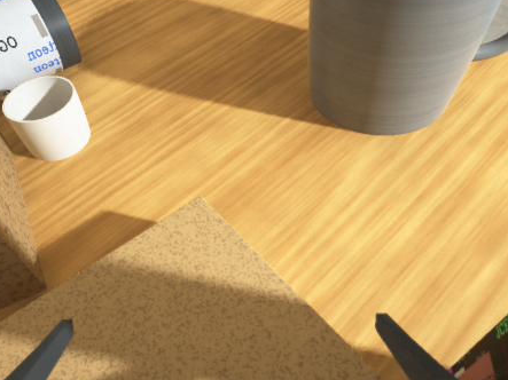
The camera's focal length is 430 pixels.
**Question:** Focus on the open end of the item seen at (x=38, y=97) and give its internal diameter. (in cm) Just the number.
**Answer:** 4.2

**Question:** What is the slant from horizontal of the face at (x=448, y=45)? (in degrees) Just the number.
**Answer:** 87

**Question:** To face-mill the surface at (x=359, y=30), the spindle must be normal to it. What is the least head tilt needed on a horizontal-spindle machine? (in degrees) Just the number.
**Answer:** 2

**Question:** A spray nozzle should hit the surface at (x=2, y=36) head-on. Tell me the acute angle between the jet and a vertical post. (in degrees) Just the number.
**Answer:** 52

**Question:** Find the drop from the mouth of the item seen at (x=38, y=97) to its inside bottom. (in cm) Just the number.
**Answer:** 3.0

